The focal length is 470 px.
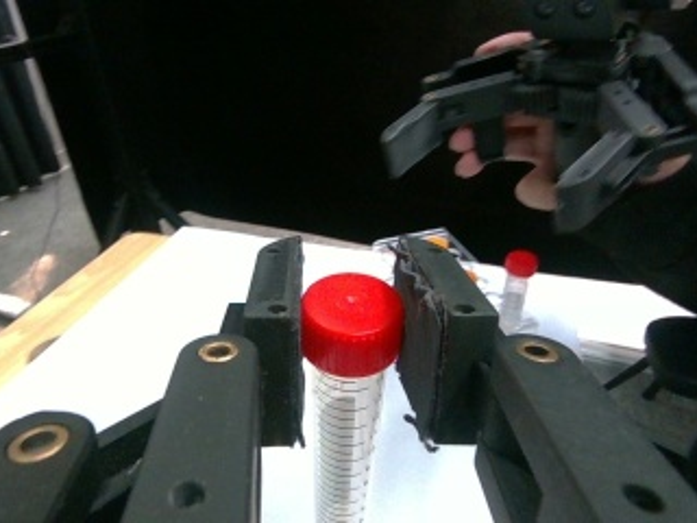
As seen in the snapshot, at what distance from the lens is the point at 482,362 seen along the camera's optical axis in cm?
6.9

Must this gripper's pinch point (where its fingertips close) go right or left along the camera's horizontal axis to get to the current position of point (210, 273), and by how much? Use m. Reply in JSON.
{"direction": "left", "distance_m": 0.168}

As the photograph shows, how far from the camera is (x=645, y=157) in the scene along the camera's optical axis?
201 millimetres

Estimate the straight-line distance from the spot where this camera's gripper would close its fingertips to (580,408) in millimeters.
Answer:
67

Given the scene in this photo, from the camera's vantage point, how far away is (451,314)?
67 mm

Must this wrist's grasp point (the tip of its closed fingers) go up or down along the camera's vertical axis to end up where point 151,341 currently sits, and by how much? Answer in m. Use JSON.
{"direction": "down", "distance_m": 0.073}

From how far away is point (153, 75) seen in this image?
4.156ft

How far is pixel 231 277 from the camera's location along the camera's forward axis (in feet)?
1.822

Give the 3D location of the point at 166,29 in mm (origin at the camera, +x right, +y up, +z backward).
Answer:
(-474, 604, -1187)

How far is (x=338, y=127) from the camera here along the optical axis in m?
1.156

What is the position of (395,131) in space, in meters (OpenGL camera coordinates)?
(0.024, 0.069, -0.255)

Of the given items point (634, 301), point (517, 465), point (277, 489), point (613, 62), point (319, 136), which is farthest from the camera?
point (319, 136)

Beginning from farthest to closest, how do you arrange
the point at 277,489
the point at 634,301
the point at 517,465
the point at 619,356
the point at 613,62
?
1. the point at 634,301
2. the point at 619,356
3. the point at 277,489
4. the point at 613,62
5. the point at 517,465

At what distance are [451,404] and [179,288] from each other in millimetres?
514

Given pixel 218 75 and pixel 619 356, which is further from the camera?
pixel 218 75

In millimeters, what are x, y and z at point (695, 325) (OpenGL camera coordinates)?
(296, -55, -431)

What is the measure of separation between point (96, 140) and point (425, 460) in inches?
55.89

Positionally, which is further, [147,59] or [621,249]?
[147,59]

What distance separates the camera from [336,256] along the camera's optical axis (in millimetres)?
595

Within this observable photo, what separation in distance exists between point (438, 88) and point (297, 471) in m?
0.281

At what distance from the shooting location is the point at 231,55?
3.814 ft

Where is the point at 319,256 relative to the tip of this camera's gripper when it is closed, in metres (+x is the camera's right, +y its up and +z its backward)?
(-0.037, 0.014, -0.481)

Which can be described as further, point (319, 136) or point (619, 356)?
point (319, 136)

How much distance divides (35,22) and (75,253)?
0.878 meters

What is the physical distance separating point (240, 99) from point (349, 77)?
31.0cm

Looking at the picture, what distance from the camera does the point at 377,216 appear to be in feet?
4.087

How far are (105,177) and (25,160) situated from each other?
1.120 meters
